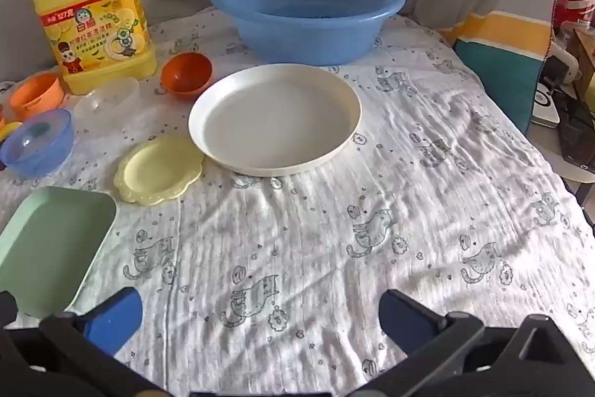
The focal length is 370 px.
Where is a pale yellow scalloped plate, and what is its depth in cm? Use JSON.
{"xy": [158, 169], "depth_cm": 38.1}
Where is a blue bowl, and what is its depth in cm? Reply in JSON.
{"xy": [315, 6], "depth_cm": 56.2}
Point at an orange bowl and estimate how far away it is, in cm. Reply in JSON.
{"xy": [186, 75], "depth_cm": 45.4}
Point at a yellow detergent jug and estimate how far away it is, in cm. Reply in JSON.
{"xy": [92, 17], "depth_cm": 41.8}
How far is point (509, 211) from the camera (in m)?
0.29
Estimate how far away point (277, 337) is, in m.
0.26
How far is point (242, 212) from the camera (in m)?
0.33
